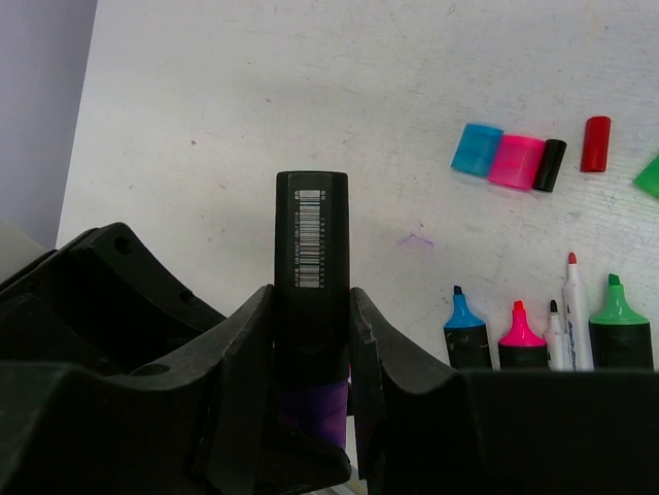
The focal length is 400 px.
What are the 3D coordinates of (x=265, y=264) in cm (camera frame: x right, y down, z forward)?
(-6.0, 1.0, 37.3)

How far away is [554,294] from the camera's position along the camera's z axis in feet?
0.814

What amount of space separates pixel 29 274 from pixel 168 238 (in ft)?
1.076

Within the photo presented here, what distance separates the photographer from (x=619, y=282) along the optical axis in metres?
0.222

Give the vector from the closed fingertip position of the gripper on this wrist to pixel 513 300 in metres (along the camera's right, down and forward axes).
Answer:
(0.126, 0.014, 0.111)

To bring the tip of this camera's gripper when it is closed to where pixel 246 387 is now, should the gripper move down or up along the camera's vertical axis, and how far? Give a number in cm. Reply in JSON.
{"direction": "down", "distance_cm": 1.8}

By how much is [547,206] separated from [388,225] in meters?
0.108

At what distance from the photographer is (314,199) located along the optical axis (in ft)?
0.437

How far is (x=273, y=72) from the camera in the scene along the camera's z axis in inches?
14.46

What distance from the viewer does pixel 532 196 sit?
0.835ft

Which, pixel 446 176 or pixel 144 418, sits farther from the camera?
pixel 446 176

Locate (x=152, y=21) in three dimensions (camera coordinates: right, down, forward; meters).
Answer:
(-0.206, -0.270, 0.463)

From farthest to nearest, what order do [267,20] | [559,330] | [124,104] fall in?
[124,104] → [267,20] → [559,330]

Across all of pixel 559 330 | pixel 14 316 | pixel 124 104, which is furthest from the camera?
pixel 124 104

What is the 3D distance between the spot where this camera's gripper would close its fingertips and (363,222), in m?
0.177

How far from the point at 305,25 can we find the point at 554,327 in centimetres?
30.8

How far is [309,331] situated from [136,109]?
45.7 centimetres

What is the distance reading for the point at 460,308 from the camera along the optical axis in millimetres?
267

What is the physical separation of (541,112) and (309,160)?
17.8 cm

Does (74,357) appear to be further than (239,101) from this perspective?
No

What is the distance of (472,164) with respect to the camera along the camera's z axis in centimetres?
26.5

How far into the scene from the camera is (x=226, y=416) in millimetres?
83

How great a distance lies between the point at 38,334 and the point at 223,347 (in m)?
0.067

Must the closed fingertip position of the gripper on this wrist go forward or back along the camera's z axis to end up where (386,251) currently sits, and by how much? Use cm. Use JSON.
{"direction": "forward", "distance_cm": 15.9}

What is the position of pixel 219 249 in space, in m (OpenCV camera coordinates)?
(-0.110, -0.004, 0.405)

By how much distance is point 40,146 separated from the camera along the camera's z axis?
579 millimetres

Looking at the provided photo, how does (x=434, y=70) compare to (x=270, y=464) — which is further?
(x=434, y=70)
